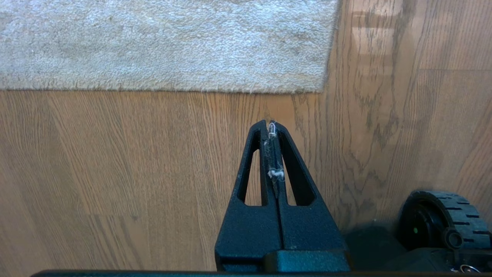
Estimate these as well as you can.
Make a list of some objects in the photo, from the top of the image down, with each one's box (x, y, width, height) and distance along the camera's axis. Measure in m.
beige rug: [0, 0, 339, 93]; 0.378 m
black rubber wheel: [397, 191, 94, 59]; 0.427 m

